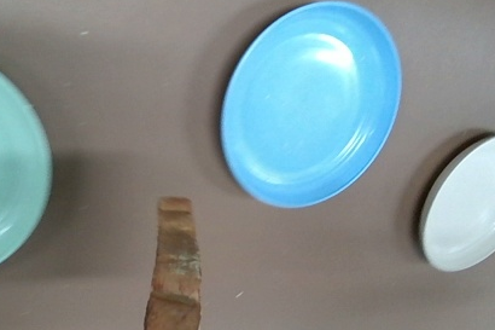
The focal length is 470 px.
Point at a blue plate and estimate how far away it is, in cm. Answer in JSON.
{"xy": [312, 98], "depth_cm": 45.8}
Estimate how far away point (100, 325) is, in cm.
48.7
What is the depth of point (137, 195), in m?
0.439
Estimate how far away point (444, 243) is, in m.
0.651
